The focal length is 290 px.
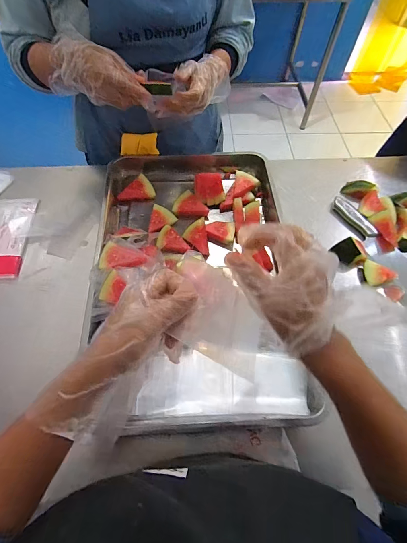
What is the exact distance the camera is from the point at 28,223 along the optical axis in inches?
25.66

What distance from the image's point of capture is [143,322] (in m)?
0.292

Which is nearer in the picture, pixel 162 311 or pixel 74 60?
pixel 162 311

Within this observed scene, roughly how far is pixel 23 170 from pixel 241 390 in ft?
2.352

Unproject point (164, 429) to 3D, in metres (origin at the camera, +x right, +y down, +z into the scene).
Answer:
(-0.063, 0.241, 0.481)

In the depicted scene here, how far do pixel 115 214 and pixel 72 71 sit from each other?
12.44 inches

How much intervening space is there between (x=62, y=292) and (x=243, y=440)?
426 millimetres

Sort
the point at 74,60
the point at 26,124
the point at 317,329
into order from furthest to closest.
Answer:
the point at 26,124, the point at 74,60, the point at 317,329

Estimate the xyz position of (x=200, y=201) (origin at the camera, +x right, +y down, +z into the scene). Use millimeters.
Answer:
(-10, -168, 692)

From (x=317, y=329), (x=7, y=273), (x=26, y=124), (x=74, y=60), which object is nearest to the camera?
(x=317, y=329)

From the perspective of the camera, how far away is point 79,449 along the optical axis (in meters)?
0.310

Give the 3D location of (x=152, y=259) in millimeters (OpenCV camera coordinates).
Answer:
(-103, -25, 578)

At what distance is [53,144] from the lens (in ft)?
3.361

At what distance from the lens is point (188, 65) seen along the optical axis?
515mm

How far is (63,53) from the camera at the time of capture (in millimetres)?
453

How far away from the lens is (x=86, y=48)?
432mm

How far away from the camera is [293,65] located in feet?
6.597

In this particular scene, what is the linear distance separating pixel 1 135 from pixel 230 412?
39.06 inches

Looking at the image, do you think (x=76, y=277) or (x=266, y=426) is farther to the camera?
(x=76, y=277)

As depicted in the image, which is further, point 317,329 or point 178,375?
point 178,375

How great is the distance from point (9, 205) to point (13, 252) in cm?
15.3

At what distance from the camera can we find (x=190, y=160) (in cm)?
78.1

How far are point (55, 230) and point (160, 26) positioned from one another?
48.2 centimetres
